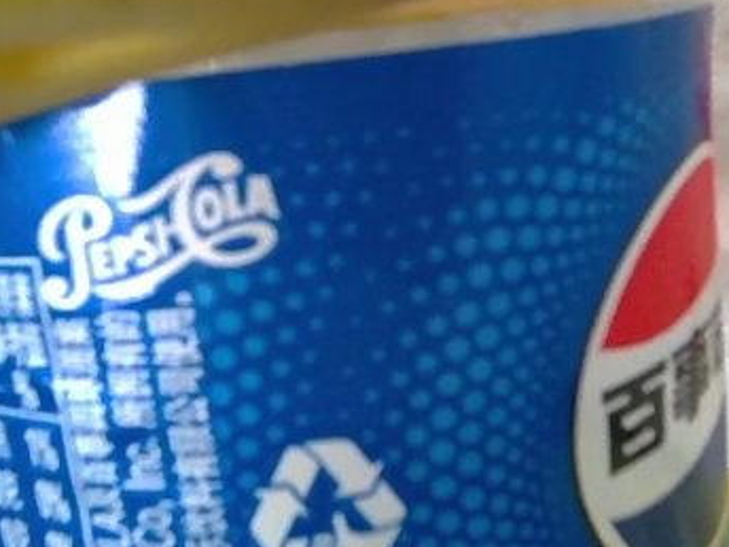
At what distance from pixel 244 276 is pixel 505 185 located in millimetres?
17

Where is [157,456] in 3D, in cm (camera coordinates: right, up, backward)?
(-1.3, -1.1, -5.3)

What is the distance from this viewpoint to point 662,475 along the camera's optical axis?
0.06 meters

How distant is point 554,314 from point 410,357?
0.035 ft

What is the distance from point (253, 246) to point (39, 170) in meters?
0.01

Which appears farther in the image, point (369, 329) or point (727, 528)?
point (727, 528)

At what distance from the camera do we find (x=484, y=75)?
0.166 feet

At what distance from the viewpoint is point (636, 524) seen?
0.06m

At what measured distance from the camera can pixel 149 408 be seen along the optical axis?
0.173 ft

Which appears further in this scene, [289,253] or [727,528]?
[727,528]

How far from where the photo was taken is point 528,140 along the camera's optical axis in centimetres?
5.3

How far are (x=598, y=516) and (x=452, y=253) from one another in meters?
0.02

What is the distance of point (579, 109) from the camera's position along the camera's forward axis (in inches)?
2.13

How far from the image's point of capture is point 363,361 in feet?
0.17

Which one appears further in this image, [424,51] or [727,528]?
[727,528]

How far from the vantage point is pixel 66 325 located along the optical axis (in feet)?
0.17

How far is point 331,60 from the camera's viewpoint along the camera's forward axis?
4.9 cm

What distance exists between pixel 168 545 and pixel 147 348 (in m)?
0.01

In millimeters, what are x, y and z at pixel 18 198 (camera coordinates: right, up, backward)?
(-21, 5, -51)

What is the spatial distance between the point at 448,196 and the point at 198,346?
1.8cm

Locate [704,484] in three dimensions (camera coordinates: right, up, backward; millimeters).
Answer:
(27, -17, -69)
